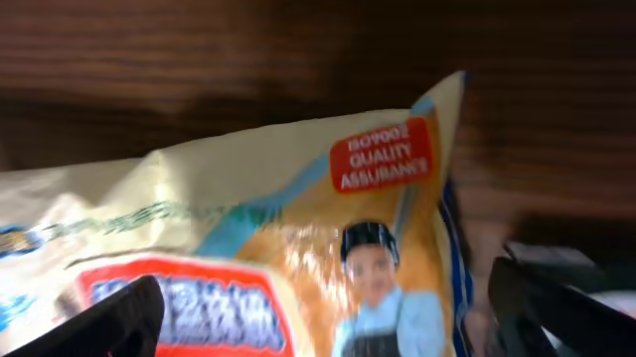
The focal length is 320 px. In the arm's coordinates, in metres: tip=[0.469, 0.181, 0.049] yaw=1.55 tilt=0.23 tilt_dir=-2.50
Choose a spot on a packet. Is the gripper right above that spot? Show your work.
Packet: at (249, 228)
Going straight down, the gripper lands at: (316, 287)
Gap right in the image ~ -0.021 m
Gap up in the image ~ 0.018 m
Image right, in the arm's axes = (cos(yaw), sin(yaw)) = (cos(1.55), sin(1.55)) = (0.021, 1.000)
Image up, in the arm's axes = (-sin(yaw), cos(yaw)) = (-1.000, 0.021)
Move = gap right * image right + gap up * image up = -0.021 * (0.021, 1.000) + 0.018 * (-1.000, 0.021) = (-0.018, -0.021) m
Target = tip + move = (0.469, 0.181) + (-0.018, -0.021) = (0.451, 0.160) m
Distance to move = sqrt((-0.018)**2 + (-0.021)**2) = 0.028 m
Lined up (within 0.02 m)? 0.028 >= 0.02, so no
